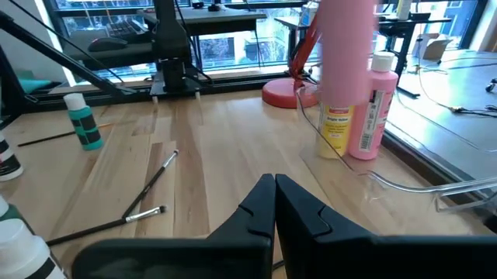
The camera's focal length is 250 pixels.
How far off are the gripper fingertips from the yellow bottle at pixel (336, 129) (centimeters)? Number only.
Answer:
30.4
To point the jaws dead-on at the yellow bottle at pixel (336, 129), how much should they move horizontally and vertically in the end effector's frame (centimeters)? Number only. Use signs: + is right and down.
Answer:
(11.7, 6.6)
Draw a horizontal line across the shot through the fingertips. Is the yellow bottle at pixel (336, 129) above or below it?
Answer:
above
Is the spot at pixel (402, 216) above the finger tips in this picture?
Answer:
no
